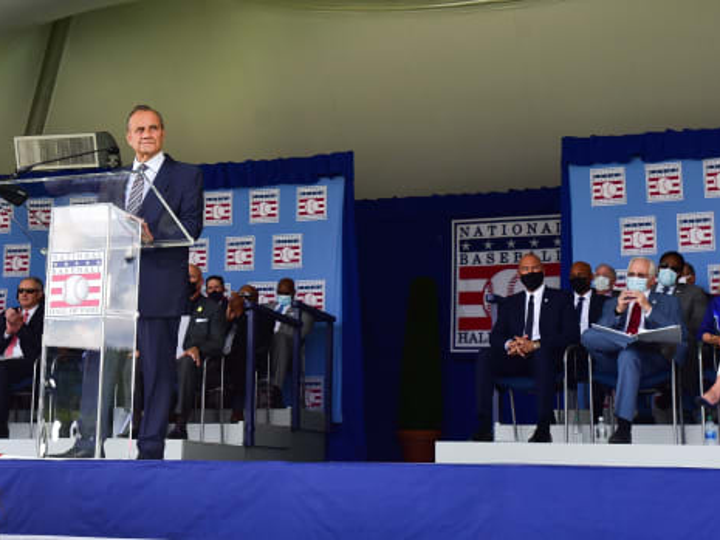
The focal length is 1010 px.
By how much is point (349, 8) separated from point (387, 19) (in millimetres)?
347

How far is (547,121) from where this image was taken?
763cm

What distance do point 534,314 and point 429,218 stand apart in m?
2.43

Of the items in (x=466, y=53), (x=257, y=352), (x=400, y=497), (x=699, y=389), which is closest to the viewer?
(x=400, y=497)

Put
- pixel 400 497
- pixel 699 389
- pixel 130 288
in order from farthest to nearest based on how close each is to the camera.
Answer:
pixel 699 389 → pixel 130 288 → pixel 400 497

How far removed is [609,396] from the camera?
5646 mm

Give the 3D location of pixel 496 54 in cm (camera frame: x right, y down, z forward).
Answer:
(105, -166, 774)

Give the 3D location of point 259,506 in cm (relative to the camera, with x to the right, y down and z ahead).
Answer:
(-26, 62, 265)

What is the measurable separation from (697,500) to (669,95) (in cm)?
545

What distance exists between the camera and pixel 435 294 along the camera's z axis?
768 centimetres

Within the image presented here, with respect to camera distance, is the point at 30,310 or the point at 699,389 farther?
the point at 30,310

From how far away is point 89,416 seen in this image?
303 cm

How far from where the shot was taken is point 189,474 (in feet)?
8.95

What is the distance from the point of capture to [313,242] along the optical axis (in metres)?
7.25

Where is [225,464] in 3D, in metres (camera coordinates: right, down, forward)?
(-0.36, 0.53, 2.74)

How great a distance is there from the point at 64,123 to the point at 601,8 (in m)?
4.53

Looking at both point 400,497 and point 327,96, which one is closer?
point 400,497

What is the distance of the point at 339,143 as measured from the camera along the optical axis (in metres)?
8.12

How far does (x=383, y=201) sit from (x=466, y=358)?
1413 mm

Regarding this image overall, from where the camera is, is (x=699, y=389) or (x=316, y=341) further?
(x=316, y=341)

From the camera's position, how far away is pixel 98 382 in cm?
301

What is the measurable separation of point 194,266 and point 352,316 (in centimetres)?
115

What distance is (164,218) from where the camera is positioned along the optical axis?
3.20m
